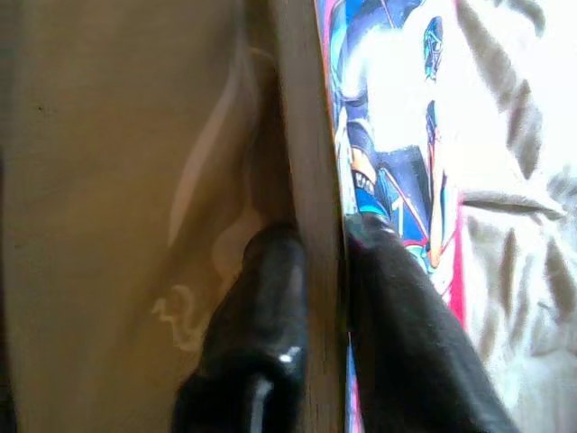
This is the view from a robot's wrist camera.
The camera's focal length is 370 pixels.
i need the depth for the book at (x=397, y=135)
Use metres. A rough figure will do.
0.13 m
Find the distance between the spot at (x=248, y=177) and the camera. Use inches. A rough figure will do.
4 in
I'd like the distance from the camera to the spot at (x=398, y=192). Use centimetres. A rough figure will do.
13 cm
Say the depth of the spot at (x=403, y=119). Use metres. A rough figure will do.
0.13 m
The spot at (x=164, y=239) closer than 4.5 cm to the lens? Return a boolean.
False
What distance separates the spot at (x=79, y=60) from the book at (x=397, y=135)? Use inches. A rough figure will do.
4 in
